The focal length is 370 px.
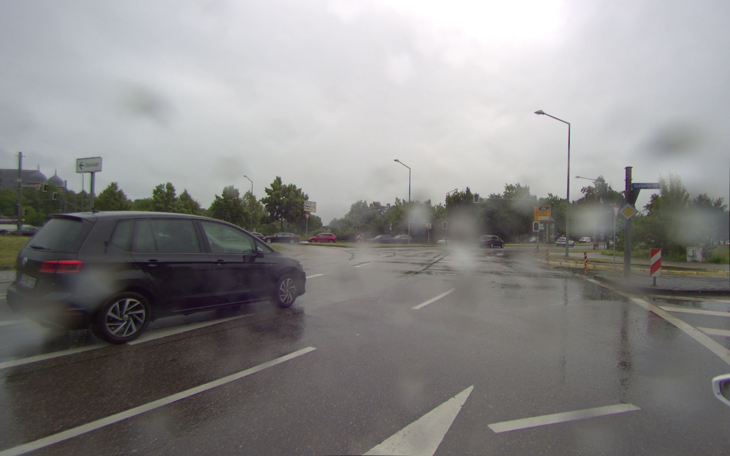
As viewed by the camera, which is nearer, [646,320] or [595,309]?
[646,320]

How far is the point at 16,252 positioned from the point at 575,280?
21996mm

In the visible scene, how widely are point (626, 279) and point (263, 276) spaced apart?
10381 mm

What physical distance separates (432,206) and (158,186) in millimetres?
47086

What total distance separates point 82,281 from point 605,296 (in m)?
12.4

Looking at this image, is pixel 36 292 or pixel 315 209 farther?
pixel 315 209

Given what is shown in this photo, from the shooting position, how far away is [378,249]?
35.9m

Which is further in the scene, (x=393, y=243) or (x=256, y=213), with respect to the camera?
(x=256, y=213)

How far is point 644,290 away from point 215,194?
62517 mm

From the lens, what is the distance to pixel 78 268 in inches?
162

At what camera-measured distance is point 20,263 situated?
12.2 feet

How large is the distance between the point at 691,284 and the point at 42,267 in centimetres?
1364

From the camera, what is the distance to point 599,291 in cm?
1086

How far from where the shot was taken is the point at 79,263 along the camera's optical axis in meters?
4.15

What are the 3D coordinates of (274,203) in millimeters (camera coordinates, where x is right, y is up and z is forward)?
(-15195, 4333, 60894)

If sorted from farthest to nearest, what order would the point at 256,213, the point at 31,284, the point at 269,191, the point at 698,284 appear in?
the point at 256,213 > the point at 269,191 > the point at 698,284 > the point at 31,284

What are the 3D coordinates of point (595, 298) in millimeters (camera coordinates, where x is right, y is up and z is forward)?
(6812, -1950, 11177)

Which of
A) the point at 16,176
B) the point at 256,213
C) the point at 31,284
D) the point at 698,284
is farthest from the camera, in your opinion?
the point at 256,213

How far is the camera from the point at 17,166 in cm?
3864

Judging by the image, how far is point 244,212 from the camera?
6357cm

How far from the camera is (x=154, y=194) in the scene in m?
60.4

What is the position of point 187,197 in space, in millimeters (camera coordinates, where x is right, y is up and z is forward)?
(-34518, 6242, 71714)

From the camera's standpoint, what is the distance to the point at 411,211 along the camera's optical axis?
69061mm
